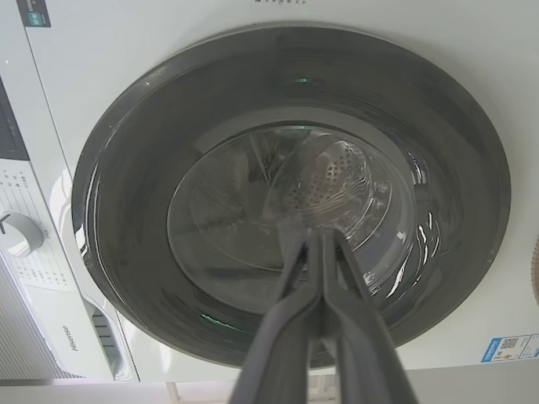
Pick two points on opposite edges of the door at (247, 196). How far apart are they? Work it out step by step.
True size ~ 42.3 cm
Opposite edges: (77, 219), (506, 162)
Size in the image = sqrt((506 - 77)**2 + (219 - 162)**2) = 433 px
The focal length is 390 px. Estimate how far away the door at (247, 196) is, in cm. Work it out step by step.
Depth = focal length * true size / size in the image = 390 * 42.3 / 433 = 38.1 cm
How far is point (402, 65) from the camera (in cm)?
31.5
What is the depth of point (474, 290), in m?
0.48
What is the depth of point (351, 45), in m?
0.30
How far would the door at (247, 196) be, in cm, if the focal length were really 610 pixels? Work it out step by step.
Depth = focal length * true size / size in the image = 610 * 42.3 / 433 = 59.6 cm
